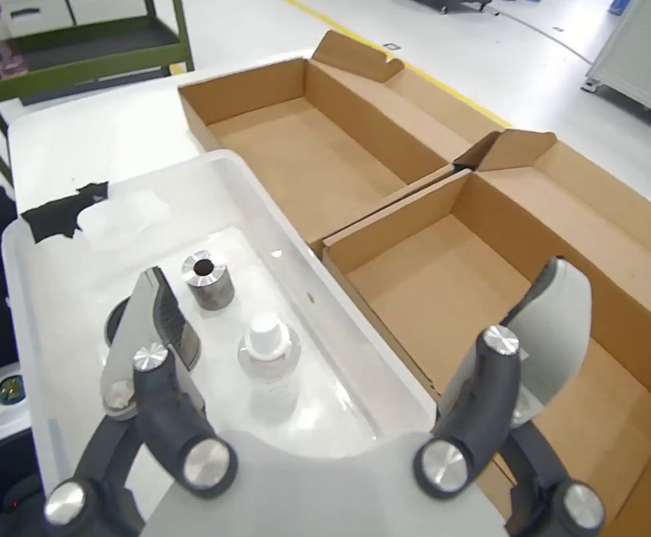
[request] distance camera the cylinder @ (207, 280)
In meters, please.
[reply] 0.283 m
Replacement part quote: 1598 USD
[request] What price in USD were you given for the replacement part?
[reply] 1598 USD
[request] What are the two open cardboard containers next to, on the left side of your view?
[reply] They are next to a whitish, translucent plastic bin.
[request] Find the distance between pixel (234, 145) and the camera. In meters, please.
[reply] 0.453 m
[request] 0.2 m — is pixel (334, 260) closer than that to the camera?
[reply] no
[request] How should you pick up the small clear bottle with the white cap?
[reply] Grip it gently around its sides and keep it upright, so you don't squash it or knock it over.
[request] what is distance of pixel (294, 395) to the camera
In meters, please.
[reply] 0.284 m
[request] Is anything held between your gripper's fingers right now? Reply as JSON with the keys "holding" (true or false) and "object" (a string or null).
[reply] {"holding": false, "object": null}
